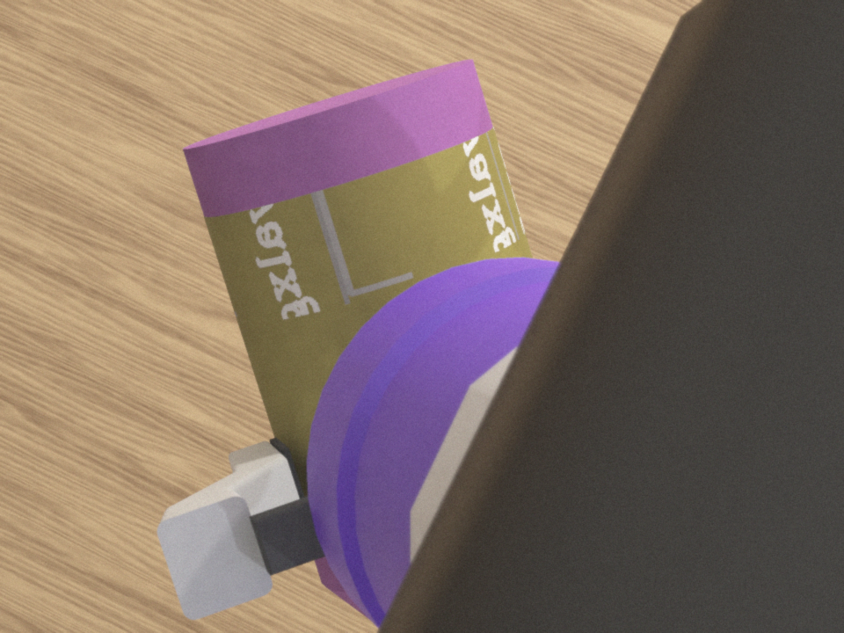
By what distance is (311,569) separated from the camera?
1301mm

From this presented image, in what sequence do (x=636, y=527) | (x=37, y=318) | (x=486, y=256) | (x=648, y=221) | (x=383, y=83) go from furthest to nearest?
(x=37, y=318) > (x=383, y=83) > (x=486, y=256) > (x=648, y=221) > (x=636, y=527)

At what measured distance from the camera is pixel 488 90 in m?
1.36

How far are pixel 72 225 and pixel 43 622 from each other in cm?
23.4

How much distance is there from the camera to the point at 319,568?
49.1 cm

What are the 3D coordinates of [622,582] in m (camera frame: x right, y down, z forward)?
(0.019, 0.025, 0.210)

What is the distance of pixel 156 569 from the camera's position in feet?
4.27

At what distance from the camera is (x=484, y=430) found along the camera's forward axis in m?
0.25

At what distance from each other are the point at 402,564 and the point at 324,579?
0.15 meters

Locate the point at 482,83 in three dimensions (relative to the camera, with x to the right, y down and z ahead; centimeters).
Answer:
(3.6, -13.9, 136.2)

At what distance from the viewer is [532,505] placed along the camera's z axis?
0.739ft

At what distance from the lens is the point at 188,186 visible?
1350mm

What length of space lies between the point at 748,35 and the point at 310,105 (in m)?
0.28

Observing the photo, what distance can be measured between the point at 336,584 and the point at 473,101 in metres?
0.11

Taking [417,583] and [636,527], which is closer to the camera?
[636,527]

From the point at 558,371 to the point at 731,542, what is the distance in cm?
3.3

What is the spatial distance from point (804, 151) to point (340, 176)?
0.789 feet

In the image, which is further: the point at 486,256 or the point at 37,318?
the point at 37,318

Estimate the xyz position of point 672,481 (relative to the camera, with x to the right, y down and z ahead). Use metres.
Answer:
(0.023, 0.015, 0.212)

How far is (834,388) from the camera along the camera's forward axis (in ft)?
0.69

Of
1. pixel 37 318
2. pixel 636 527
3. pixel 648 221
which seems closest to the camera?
pixel 636 527

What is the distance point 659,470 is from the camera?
0.21 metres

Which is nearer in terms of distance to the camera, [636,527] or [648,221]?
[636,527]
